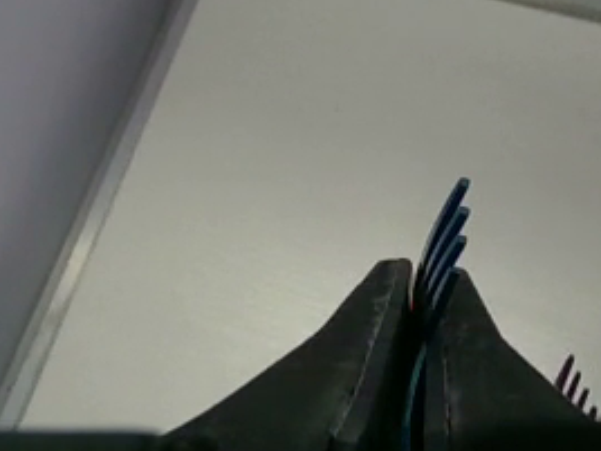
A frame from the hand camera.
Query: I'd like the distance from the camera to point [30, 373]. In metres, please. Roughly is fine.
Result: 0.42 m
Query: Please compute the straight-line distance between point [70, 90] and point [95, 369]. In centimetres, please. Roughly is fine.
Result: 14 cm
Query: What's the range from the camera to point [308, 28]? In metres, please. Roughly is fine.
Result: 0.45 m
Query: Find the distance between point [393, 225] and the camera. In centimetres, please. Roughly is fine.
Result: 41 cm
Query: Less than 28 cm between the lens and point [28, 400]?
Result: no
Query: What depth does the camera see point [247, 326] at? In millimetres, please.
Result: 407 mm
